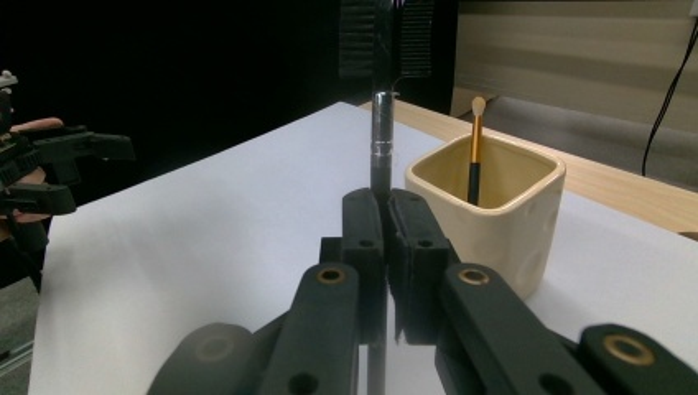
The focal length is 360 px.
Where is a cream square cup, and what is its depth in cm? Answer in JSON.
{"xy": [501, 231], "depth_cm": 20.5}
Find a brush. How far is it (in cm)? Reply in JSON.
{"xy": [478, 102], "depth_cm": 26.4}
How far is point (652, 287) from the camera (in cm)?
26.4
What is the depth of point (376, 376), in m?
0.102
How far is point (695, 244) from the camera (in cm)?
28.9
